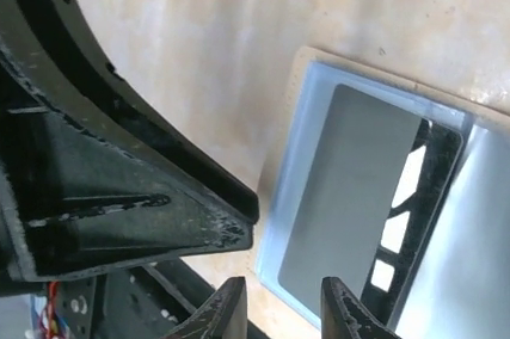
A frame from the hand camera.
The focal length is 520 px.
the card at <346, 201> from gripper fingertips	6.3cm
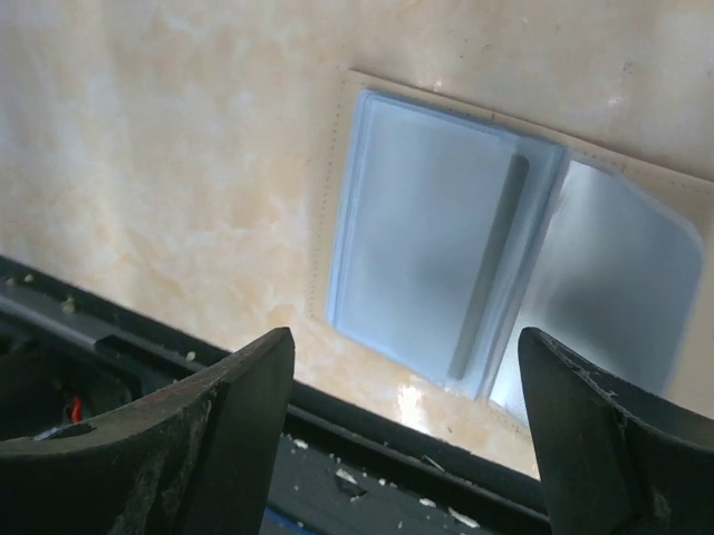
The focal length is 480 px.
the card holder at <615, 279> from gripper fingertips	6.6cm
